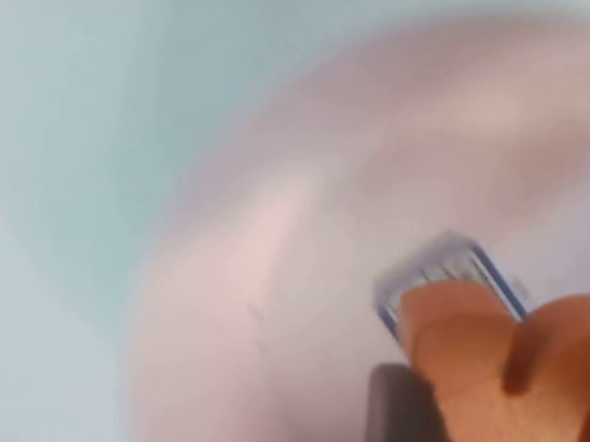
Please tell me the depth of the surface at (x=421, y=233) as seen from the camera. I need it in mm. 183 mm
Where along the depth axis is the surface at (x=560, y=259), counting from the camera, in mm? 179 mm
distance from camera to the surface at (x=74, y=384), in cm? 19.4 cm
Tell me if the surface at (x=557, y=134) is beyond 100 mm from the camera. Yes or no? Yes
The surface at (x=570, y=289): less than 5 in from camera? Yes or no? No
